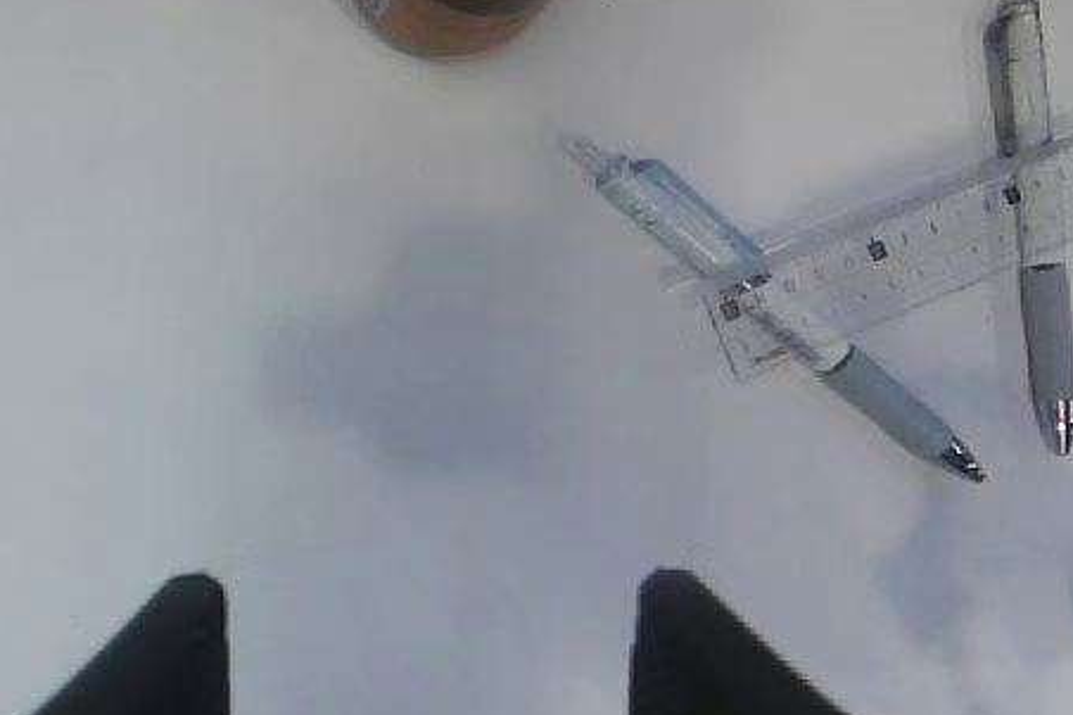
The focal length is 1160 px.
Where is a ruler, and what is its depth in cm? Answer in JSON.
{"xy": [877, 262], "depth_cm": 33.0}
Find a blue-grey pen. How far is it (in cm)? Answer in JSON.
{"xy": [656, 198], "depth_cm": 31.8}
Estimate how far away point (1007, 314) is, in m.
0.351
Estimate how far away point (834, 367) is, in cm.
32.5
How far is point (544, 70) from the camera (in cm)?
32.5
